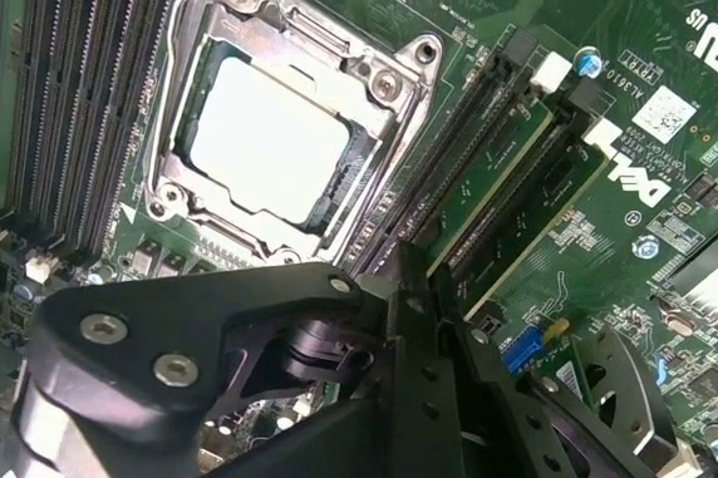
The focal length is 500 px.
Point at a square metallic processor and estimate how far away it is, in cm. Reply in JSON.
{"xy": [264, 141], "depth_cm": 15.4}
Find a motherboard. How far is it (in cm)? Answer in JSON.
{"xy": [576, 153], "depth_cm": 13.5}
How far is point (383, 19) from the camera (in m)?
0.137
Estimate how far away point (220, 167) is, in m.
0.162
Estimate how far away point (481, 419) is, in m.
0.102
